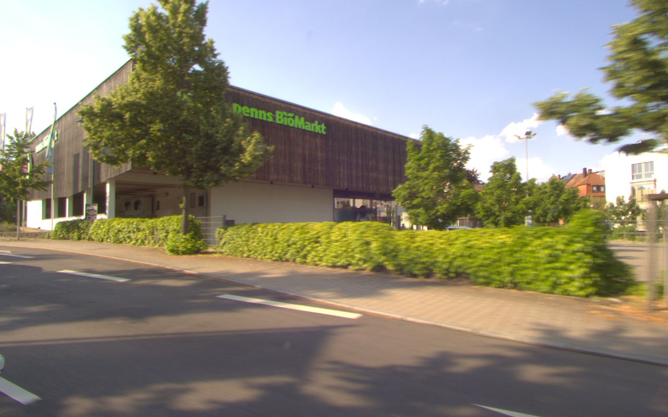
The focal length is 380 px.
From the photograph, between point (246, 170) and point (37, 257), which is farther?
point (37, 257)

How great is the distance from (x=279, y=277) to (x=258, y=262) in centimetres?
236

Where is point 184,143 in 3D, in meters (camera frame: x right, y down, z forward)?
(-4.72, -1.99, 12.22)

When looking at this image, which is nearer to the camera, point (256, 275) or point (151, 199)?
point (256, 275)

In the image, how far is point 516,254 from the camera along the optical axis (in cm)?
683

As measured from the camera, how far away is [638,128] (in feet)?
17.5

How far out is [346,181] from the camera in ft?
101

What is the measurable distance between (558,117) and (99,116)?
11731 millimetres

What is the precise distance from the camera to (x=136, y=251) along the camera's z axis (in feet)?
48.2

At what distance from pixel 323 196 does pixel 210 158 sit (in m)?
22.4

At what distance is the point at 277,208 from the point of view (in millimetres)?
30717

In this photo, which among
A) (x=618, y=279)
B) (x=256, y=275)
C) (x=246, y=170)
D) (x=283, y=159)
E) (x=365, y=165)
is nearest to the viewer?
(x=618, y=279)

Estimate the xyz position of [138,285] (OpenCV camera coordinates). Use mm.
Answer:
(-4057, 1540, 8079)

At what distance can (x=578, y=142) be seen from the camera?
6.02 meters

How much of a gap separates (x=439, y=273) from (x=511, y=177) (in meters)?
20.4

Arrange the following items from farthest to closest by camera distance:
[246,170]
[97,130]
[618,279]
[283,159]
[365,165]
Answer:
[365,165], [283,159], [97,130], [246,170], [618,279]

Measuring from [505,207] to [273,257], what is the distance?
18.8 m

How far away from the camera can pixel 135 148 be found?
44.7ft

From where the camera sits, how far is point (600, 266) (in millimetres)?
6305

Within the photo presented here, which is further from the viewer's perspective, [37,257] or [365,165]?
[365,165]

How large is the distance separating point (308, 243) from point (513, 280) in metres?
5.09

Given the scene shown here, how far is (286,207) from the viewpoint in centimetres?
3140

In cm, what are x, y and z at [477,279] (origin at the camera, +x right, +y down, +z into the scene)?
(279, 133, 735)
